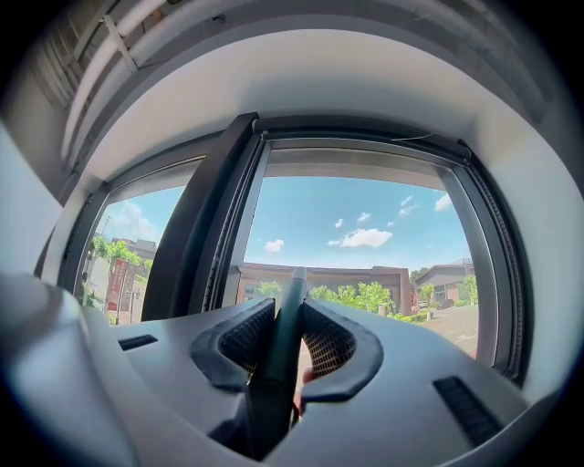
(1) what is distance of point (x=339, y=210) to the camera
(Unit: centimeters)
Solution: Estimated at 33.2 cm.
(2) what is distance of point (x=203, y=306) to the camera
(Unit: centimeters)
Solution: Estimated at 17.7 cm.
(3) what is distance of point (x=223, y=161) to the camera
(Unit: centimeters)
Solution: Estimated at 27.2 cm.
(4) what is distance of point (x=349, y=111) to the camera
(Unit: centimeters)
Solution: Estimated at 36.5 cm.
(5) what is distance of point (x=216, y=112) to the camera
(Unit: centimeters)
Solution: Estimated at 38.8 cm.
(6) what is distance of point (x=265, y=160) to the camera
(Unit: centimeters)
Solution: Estimated at 38.6 cm.
